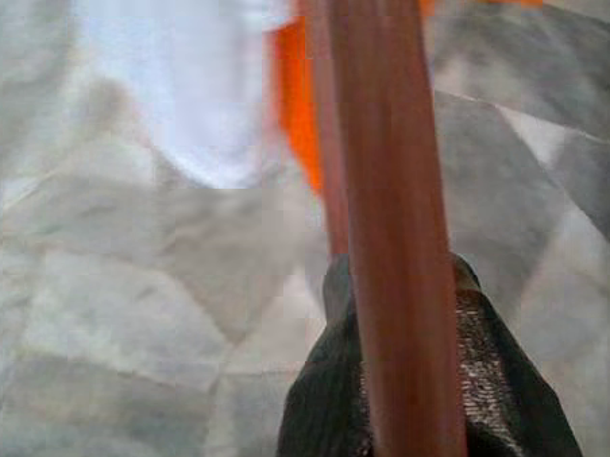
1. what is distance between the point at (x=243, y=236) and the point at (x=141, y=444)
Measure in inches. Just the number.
12.6
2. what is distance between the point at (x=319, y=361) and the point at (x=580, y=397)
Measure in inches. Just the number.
32.8
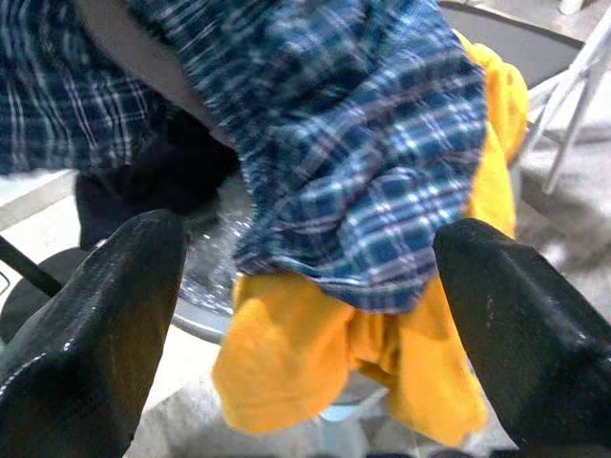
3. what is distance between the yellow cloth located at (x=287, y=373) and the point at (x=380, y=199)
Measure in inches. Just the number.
3.9
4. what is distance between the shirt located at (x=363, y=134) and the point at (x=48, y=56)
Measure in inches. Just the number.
7.0
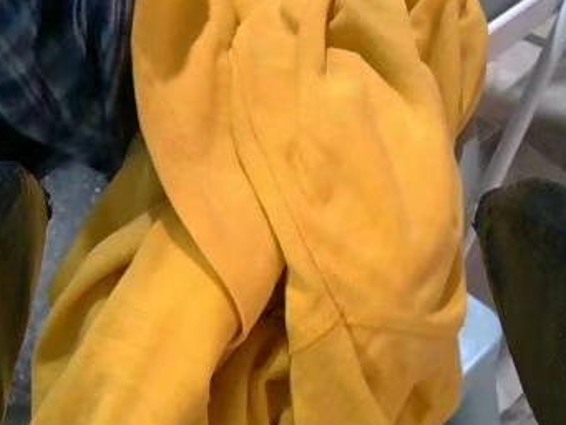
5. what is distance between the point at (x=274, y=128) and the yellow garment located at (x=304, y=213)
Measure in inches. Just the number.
1.4
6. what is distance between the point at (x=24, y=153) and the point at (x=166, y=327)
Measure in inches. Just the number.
6.0
